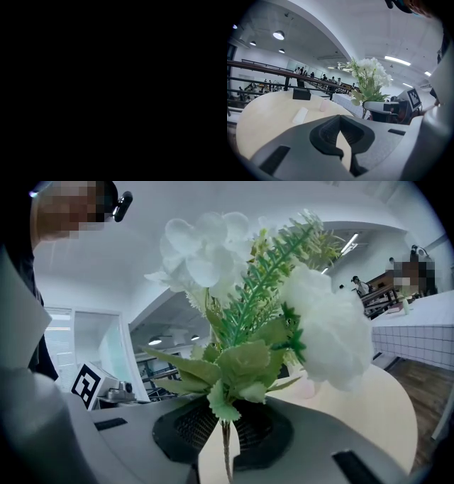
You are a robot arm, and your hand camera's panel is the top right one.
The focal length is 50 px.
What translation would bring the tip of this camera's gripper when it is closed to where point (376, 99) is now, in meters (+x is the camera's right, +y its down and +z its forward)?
(0.108, -0.022, 0.043)

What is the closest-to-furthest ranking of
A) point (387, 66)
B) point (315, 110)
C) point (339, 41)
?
point (315, 110)
point (339, 41)
point (387, 66)

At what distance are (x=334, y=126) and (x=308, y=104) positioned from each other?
52.6 centimetres

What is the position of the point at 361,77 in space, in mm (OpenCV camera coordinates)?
(72, -41, 175)

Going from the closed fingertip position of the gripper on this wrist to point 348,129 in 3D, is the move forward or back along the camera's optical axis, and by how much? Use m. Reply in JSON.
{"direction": "back", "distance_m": 0.031}

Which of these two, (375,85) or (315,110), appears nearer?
(375,85)

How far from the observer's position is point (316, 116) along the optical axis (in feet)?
1.236

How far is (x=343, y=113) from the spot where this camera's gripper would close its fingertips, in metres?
0.524

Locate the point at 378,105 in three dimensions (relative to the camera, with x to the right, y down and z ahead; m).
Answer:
(0.101, 0.041, 0.119)

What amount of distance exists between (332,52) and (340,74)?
2220 mm

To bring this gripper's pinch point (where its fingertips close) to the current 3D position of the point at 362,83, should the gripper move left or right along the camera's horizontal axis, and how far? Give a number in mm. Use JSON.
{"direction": "right", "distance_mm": 64}

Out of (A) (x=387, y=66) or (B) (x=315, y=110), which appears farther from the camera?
(A) (x=387, y=66)

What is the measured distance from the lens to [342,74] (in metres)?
5.165

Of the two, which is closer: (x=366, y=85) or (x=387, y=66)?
(x=366, y=85)

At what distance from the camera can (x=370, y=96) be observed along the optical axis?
6.14 inches

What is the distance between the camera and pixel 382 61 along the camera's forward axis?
2.680m

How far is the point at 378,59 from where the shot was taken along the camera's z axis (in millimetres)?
2695

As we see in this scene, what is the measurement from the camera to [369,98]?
0.156 m

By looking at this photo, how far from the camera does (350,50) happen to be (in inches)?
66.00

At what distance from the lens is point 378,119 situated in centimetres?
13.4

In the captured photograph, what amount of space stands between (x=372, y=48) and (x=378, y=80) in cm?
332.8

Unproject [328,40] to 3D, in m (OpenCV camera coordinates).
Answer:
(-0.659, -2.685, 2.269)

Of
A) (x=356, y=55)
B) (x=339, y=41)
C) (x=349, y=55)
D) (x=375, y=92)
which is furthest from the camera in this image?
(x=356, y=55)

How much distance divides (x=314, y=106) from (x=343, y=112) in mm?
331

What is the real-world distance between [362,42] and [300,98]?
3163 millimetres

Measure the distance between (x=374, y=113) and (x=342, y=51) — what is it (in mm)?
1935

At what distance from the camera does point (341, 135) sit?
0.917 feet
